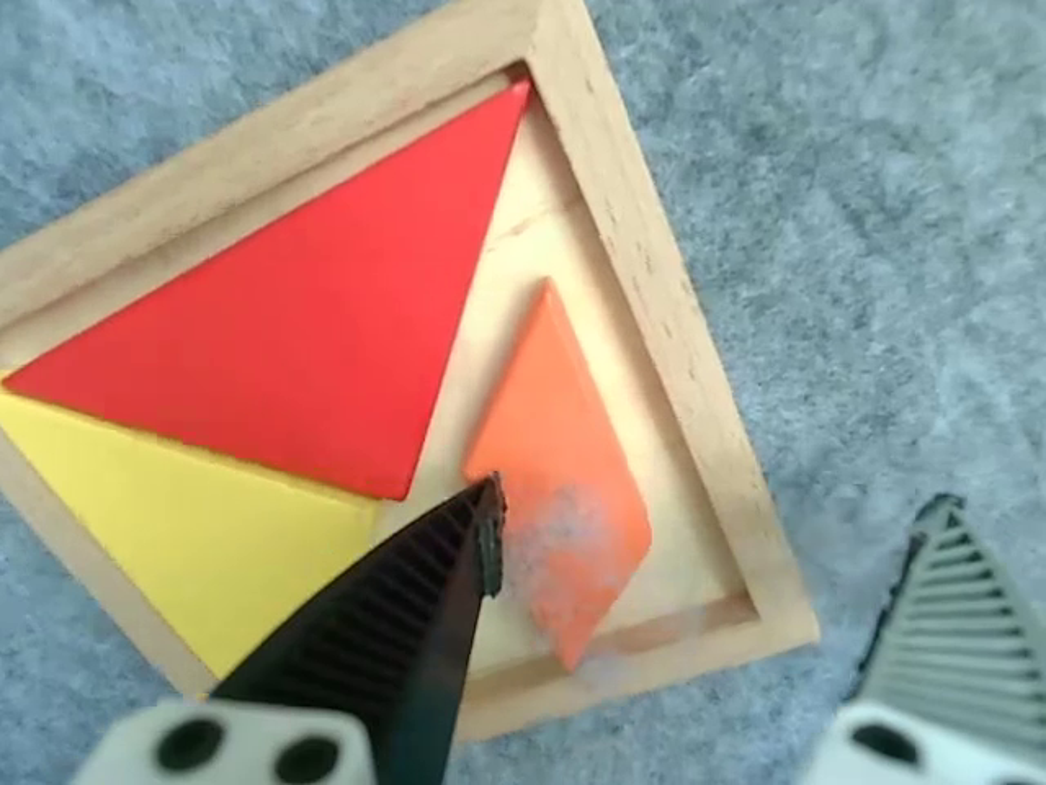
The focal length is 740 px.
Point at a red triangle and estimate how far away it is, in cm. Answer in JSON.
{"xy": [291, 355], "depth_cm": 11.3}
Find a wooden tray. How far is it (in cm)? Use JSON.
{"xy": [716, 597], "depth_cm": 13.8}
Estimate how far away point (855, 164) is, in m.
0.109
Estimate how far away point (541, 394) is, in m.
0.118
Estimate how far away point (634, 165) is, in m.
0.102
